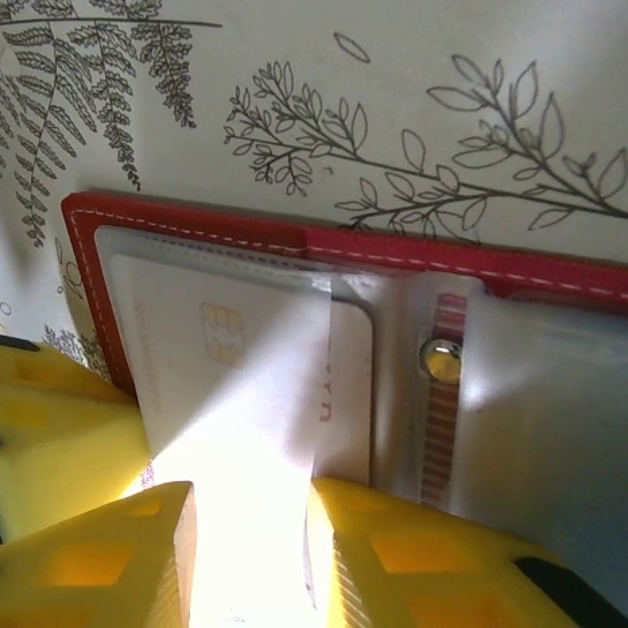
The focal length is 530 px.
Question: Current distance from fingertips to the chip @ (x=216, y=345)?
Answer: 1.1 inches

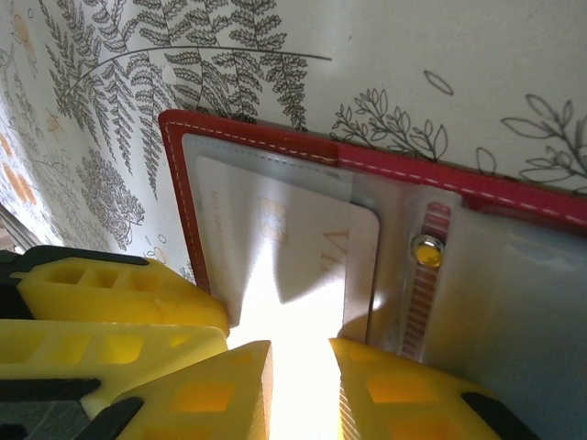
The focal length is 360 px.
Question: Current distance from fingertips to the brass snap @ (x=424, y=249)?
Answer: 1.8 inches

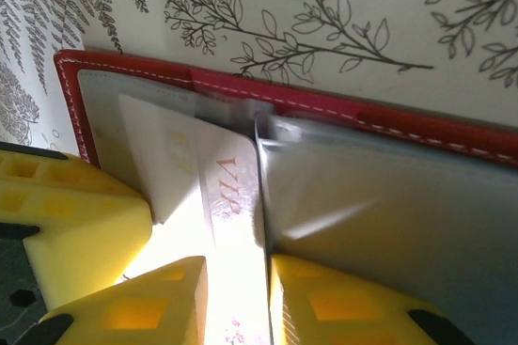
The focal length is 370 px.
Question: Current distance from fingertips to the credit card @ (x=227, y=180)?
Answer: 1.0 inches

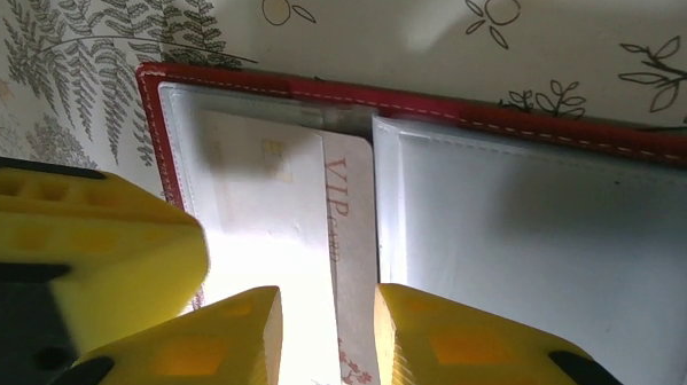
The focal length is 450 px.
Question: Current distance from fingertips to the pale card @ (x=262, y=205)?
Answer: 1.8 inches

